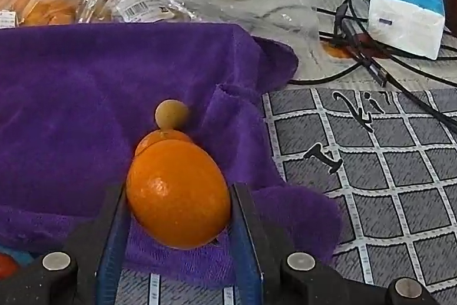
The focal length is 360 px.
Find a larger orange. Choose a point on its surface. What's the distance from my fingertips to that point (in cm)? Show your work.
Where the fingertips would meet: at (181, 200), depth: about 12.9 cm
Larger orange: at (176, 189), depth: about 10.1 cm
Ahead = object depth - fingertip depth = 10.1 - 12.9 = -2.8 cm
Right of the fingertips: about -0.2 cm
Down from the fingertips: about -1.1 cm
Total distance = sqrt(ahead^2 + right^2 + down^2) = sqrt((-2.8)^2 + (-0.2)^2 + (-1.1)^2) = 3.0 cm
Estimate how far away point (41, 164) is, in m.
0.258
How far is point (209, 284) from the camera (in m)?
0.187
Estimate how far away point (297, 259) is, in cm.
7.6
